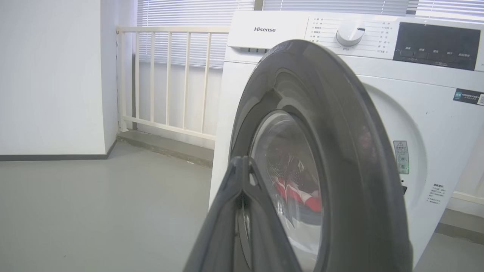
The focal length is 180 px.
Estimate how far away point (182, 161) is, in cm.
152.0
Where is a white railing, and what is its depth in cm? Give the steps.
Pixel: (123, 29)
Opposite edges: (173, 26), (173, 131)
Apparent size = 131 - 26 = 105 px
True size ≈ 76.9 cm
Depth = focal length * true size / apparent size = 180 * 76.9 / 105 = 131.8 cm
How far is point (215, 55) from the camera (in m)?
1.247
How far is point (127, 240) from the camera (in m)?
0.739
